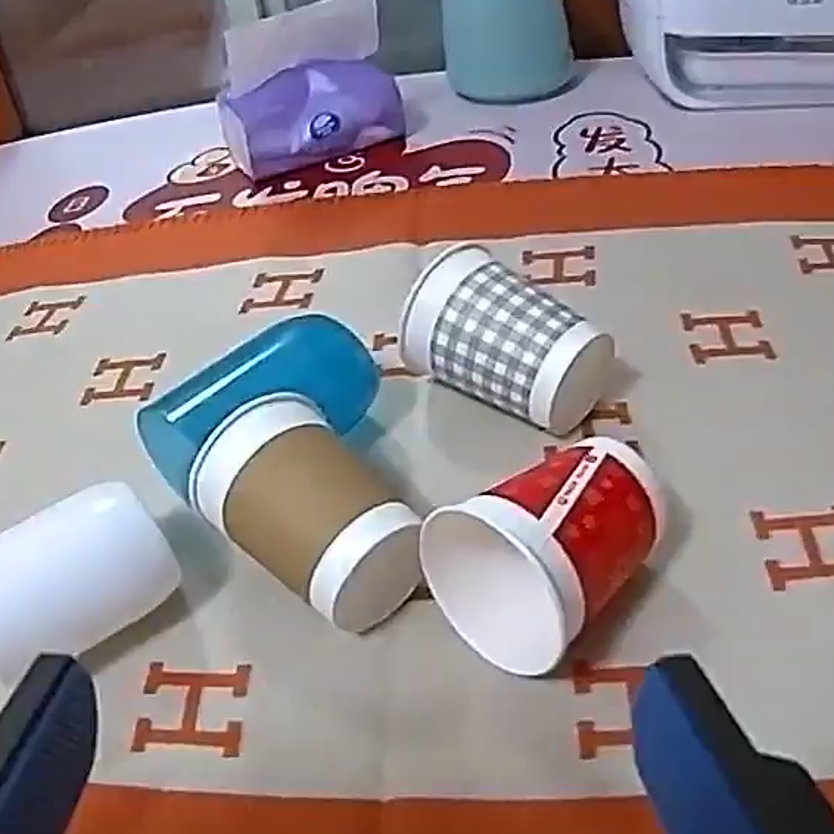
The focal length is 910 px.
If the purple tissue pack were moved to exactly where the white plastic cup @ (86, 568) is, would it look bigger in the photo?
Answer: yes
Filling the blank in 'the grey checked paper cup @ (488, 335) is to the ___ of the white plastic cup @ (86, 568)', which word makes it true, left or right?
Answer: right
From which side of the photo should a sideways-moving cover start so that the grey checked paper cup @ (488, 335) stays visible longer than the white plastic cup @ (86, 568), left or right?
Answer: left
A rope from the camera is just long enough to reach the grey checked paper cup @ (488, 335). Would it reach the purple tissue pack too?
Answer: no
